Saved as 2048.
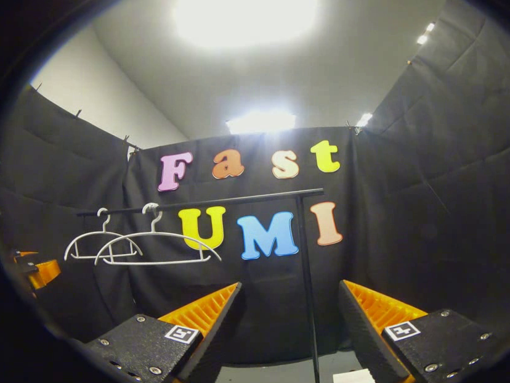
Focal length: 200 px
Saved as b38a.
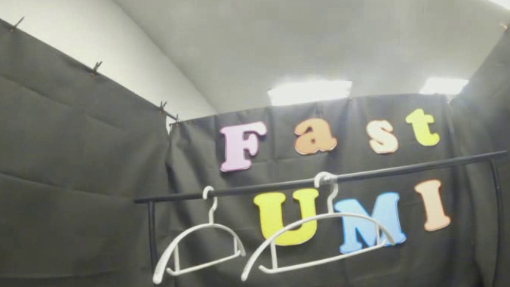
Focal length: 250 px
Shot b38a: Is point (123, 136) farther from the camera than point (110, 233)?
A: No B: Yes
B

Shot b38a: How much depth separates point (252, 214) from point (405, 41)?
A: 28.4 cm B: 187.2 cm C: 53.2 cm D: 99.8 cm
D

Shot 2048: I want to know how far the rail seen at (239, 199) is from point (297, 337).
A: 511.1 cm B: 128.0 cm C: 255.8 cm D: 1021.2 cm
B

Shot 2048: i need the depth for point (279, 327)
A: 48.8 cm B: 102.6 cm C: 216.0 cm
B

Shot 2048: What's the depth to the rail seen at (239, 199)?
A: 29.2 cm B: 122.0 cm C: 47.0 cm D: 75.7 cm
C

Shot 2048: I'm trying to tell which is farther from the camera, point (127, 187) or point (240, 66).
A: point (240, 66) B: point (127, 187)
A

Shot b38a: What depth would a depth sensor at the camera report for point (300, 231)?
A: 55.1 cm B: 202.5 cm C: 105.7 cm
C

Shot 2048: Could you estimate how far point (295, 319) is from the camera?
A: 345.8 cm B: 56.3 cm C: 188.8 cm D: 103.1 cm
D

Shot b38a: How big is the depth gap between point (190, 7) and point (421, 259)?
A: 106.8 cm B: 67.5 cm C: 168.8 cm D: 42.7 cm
A

